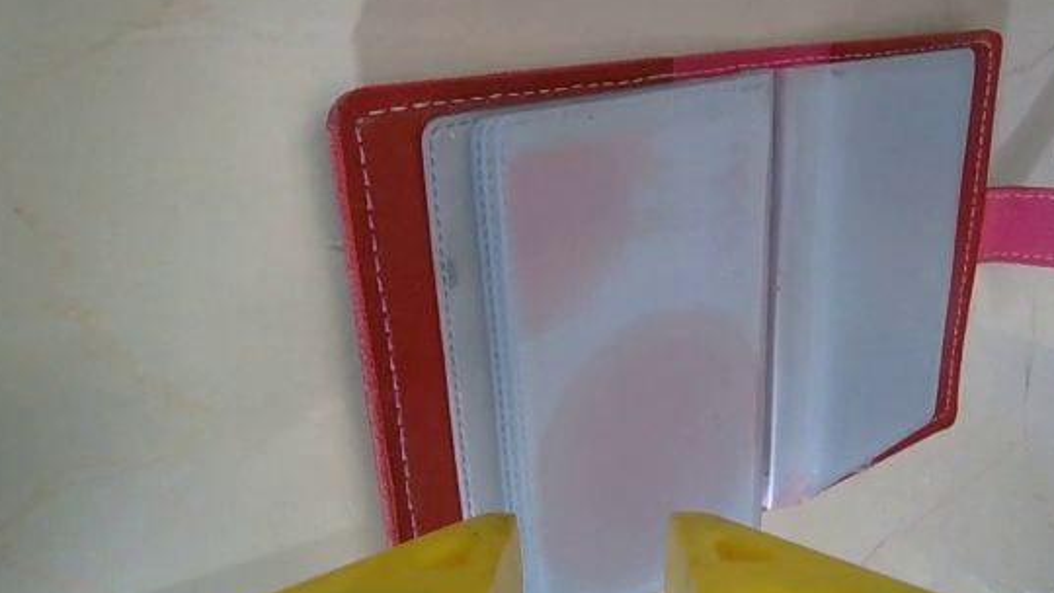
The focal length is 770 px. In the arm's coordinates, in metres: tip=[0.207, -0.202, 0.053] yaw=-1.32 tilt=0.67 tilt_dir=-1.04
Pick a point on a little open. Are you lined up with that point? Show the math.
Little open: pixel (594, 539)
Where the gripper would land if lowered vertically: (471, 453)
Offset right in the picture ≈ 0.024 m
Offset up in the picture ≈ -0.025 m
Picture right, in the arm's axes = (cos(yaw), sin(yaw)) = (cos(-1.32), sin(-1.32)) = (0.248, -0.969)
Picture up, in the arm's axes = (-sin(yaw), cos(yaw)) = (0.969, 0.248)
Move = offset right × picture right + offset up × picture up = 0.024 × (0.248, -0.969) + (-0.025) × (0.969, 0.248) = (-0.018, -0.029) m
New position = tip + move = (0.207, -0.202) + (-0.018, -0.029) = (0.189, -0.231) m
Distance to move = √((-0.018)² + (-0.029)²) = 0.034 m
Lined up (within 0.02 m)? 0.034 ≥ 0.02, so no
